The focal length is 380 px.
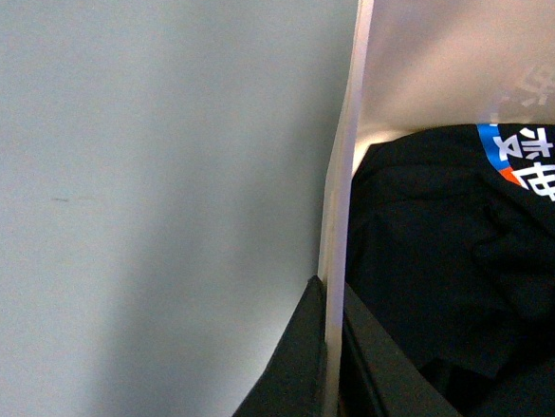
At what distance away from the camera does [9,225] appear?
35.4 centimetres

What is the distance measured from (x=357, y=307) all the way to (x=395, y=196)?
20.5cm

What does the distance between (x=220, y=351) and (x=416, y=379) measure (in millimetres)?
286

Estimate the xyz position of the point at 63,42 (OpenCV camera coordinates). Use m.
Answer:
(-0.210, -0.162, 0.376)

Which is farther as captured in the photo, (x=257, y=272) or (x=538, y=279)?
(x=257, y=272)

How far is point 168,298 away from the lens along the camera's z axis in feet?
1.09

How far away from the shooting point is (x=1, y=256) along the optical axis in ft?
1.15

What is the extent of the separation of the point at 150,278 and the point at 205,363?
0.290 feet

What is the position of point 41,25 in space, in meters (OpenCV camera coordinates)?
(-0.233, -0.180, 0.380)

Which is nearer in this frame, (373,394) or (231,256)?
(373,394)

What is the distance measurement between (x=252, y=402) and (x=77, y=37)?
0.42 metres

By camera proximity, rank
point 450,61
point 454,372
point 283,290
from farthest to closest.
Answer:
point 283,290
point 454,372
point 450,61

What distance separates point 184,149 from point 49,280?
0.559 ft

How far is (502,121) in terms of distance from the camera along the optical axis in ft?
0.87

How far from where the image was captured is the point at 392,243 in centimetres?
26.3

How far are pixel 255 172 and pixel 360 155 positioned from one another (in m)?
0.10

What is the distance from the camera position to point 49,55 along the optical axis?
1.231 feet

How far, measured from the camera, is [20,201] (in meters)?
0.36

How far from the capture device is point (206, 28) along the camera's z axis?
0.37 metres

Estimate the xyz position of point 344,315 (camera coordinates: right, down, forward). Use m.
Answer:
(0.014, 0.023, 0.080)

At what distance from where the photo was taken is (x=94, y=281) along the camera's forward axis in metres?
0.34

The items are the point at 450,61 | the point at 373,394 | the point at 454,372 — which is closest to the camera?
the point at 373,394

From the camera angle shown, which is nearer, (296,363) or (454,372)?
(296,363)
